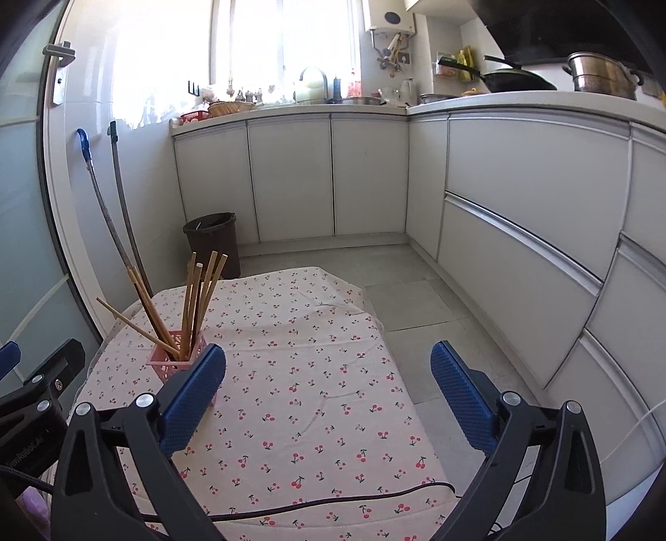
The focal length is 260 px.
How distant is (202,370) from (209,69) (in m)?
2.159

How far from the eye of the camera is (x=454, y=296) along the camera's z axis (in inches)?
39.15

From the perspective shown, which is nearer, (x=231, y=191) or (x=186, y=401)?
(x=186, y=401)

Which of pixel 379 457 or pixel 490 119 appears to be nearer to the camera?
pixel 379 457

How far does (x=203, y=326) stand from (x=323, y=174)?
97.3 cm

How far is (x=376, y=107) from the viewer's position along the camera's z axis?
104.9 cm

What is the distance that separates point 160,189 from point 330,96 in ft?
3.824

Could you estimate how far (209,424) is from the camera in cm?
29.7

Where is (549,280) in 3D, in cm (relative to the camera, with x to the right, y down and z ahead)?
(53.8, 1.3, 45.2)

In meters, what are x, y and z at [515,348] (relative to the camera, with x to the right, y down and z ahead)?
(0.551, 0.216, 0.588)

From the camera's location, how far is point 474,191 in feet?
2.393

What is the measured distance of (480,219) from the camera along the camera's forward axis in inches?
28.40

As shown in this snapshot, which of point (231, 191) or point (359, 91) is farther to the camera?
point (359, 91)

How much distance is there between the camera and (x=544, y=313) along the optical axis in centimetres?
47.0

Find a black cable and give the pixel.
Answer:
(333, 500)

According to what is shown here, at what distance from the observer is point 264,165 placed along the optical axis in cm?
114.6

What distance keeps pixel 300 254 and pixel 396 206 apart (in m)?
0.586

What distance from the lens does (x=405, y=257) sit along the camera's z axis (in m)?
1.322
